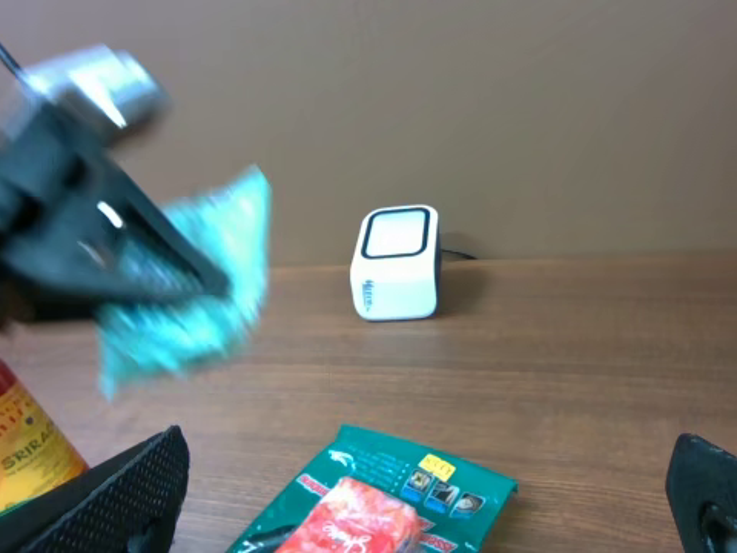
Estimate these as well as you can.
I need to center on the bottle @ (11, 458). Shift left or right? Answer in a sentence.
In the photo, the bottle @ (11, 458) is found to the left of the gripper.
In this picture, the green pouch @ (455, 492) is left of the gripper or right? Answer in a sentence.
In the photo, the green pouch @ (455, 492) is found to the right of the gripper.
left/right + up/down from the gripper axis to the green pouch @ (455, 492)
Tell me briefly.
It's 1.5 centimetres to the right and 16.7 centimetres down.
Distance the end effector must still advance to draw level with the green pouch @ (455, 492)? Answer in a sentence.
The along-axis distance from the fingertips to the green pouch @ (455, 492) works out to 14.2 centimetres.
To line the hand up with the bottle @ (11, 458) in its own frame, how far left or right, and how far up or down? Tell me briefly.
You'd move 22.9 centimetres to the left and 13.2 centimetres down.
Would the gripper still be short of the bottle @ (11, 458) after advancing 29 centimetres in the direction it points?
no
